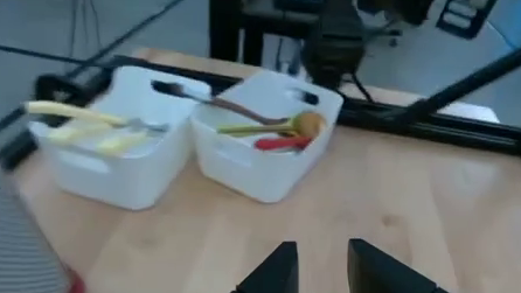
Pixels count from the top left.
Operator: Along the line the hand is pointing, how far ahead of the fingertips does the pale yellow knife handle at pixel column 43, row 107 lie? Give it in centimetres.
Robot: 33.0 centimetres
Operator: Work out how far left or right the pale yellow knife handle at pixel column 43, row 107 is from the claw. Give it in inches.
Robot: 11.1 inches left
